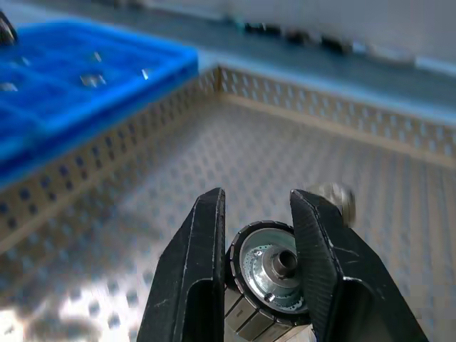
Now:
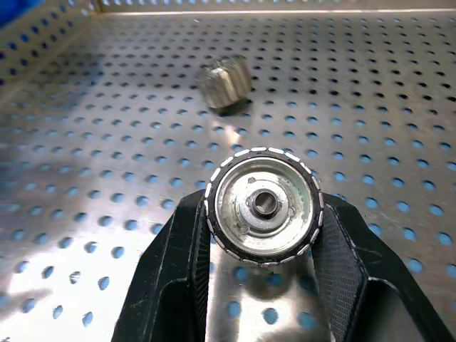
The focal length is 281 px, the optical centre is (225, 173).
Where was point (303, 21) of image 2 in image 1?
[398, 161]
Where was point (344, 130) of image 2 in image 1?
[440, 298]
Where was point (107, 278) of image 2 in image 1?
out of view
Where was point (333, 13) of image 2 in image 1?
[426, 161]
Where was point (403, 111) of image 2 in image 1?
out of view
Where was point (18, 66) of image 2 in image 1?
[148, 129]
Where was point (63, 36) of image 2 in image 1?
[185, 109]
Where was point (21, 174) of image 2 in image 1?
[139, 237]
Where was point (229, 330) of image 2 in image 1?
out of view
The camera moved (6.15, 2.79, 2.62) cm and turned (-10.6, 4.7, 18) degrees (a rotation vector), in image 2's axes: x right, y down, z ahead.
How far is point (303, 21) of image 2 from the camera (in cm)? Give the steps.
Match in image 1: (398, 161)
Lens distortion: small
Corrected for the turn = (398, 161) rotated by (10.6, -4.7, -18) degrees = (354, 61)
Parallax in x = 354 - 303 = 51 px
Pixels from centre = 354 - 225 = 129 px
Depth = (focal length * move right - pixels from centre * move ahead) / parallax = (281 * 6.15 - 129 * 2.62) / 51 = (1728.15 - 337.98) / 51 = 1390.17 / 51 = 27.3 cm
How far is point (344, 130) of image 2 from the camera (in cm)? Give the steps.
Match in image 1: (440, 298)
Lens distortion: small
Corrected for the turn = (440, 298) rotated by (10.6, -4.7, -18) degrees = (416, 175)
Parallax in x = 416 - 344 = 72 px
Pixels from centre = 416 - 225 = 191 px
Depth = (focal length * move right - pixels from centre * move ahead) / parallax = (281 * 6.15 - 191 * 2.62) / 72 = (1728.15 - 500.42) / 72 = 1227.73 / 72 = 17.1 cm
